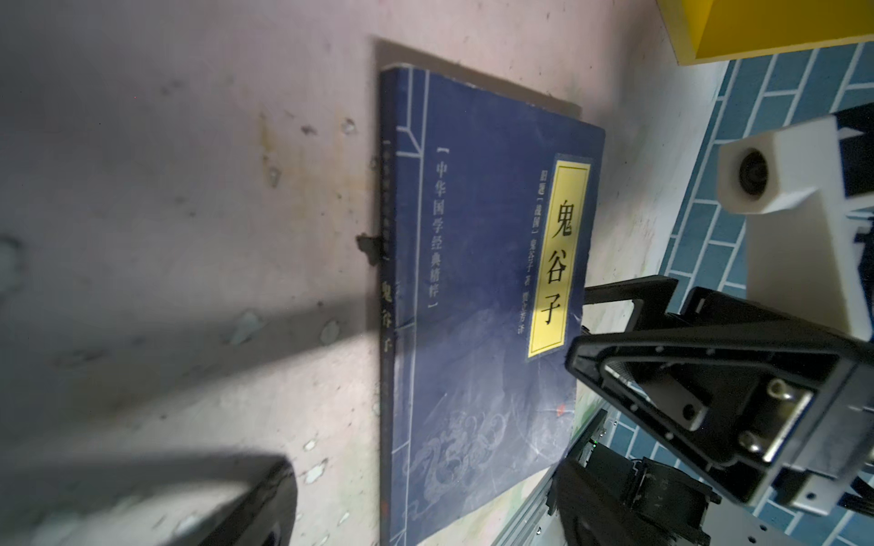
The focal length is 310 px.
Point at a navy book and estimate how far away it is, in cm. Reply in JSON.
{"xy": [493, 165], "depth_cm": 10.5}
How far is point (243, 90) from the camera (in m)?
0.06
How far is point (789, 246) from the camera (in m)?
0.12
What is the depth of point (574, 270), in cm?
16.0
